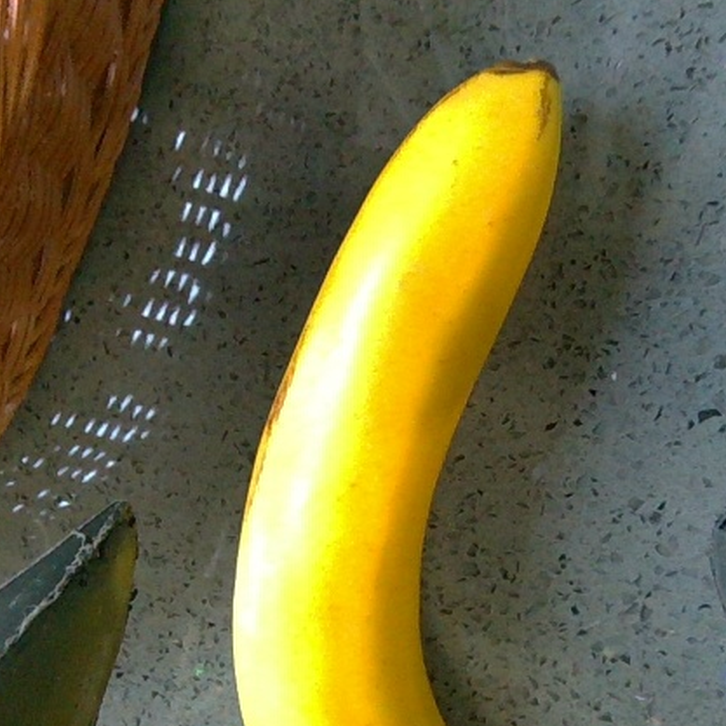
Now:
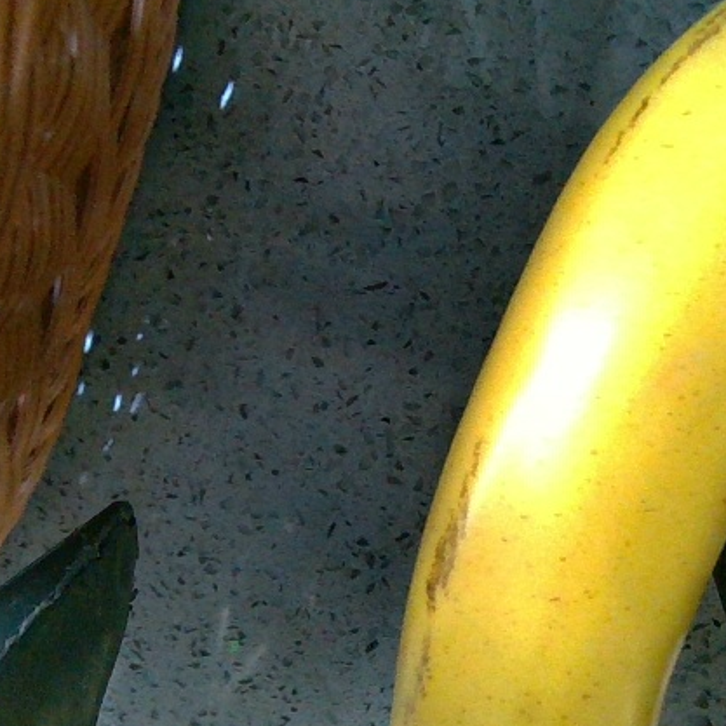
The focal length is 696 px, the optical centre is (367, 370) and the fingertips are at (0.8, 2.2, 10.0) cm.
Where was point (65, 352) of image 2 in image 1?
[48, 304]
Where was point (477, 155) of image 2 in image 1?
[329, 174]
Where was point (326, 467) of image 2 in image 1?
[223, 389]
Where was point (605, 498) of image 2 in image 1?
[366, 368]
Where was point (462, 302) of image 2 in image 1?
[316, 270]
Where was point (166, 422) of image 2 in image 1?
[115, 360]
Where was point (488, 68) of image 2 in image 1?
[337, 119]
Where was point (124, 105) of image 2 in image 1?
[99, 134]
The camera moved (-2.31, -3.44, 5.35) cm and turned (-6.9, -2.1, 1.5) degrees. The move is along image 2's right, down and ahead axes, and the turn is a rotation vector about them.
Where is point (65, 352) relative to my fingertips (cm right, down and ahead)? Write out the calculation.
Same point in image 1: (48, 304)
Lens distortion: small
Without the rotation = (48, 304) rotated by (6.9, 2.1, -1.5) degrees = (70, 228)
Shift in y = 228 - 352 = -124 px
Pixels from centre = 228 - 370 = -142 px
Depth = (focal length · move down - pixels from centre · move ahead) / shift = (696 · (-3.44) - (-142) · 5.35) / (-124) = (-2394.24 - (-759.7)) / (-124) = -1634.54 / (-124) = 13.2 cm
Right of the camera = (x - centre x) · depth / focal length = (65 - 367) · 13.2 / 696 = -5.7 cm
Down from the camera = (y - centre y) · depth / focal length = (352 - 370) · 13.2 / 696 = -0.3 cm
From the fingertips = (right, down, depth) - fingertips = (-5.7, -0.3, 13.2) - (0.8, 2.2, 10.0) = (-6.5, -2.5, 3.2) cm
Would closing now pinch that exact spot? no
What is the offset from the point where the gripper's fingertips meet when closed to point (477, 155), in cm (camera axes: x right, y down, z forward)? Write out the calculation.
Same point in image 1: (329, 174)
Lens distortion: small
Without the rotation = (329, 174) rotated by (6.9, 2.1, -1.5) degrees = (347, 81)
Shift in x = 347 - 477 = -130 px
Pixels from centre = 347 - 367 = -20 px
Depth = (focal length · move right - pixels from centre · move ahead) / shift = (696 · (-2.31) - (-20) · 5.35) / (-130) = (-1607.76 - (-107)) / (-130) = -1500.76 / (-130) = 11.5 cm
Right of the camera = (x - centre x) · depth / focal length = (477 - 367) · 11.5 / 696 = 1.8 cm
Down from the camera = (y - centre y) · depth / focal length = (155 - 370) · 11.5 / 696 = -3.6 cm
From the fingertips = (right, down, depth) - fingertips = (1.8, -3.6, 11.5) - (0.8, 2.2, 10.0) = (1.0, -5.8, 1.5) cm
Would closing now pinch that exact spot? no
